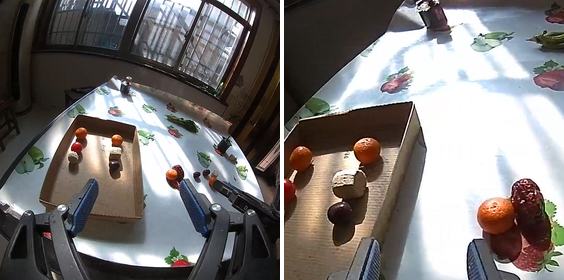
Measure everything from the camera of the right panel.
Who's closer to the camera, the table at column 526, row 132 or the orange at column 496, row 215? The orange
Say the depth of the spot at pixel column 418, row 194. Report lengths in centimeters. 32.2 cm
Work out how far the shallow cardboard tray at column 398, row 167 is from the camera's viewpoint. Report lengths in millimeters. 321 mm
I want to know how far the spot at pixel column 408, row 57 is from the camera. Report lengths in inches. 23.9 in
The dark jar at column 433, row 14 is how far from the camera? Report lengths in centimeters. 68.2 cm
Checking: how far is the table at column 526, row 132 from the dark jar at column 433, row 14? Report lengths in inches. 17.9 in
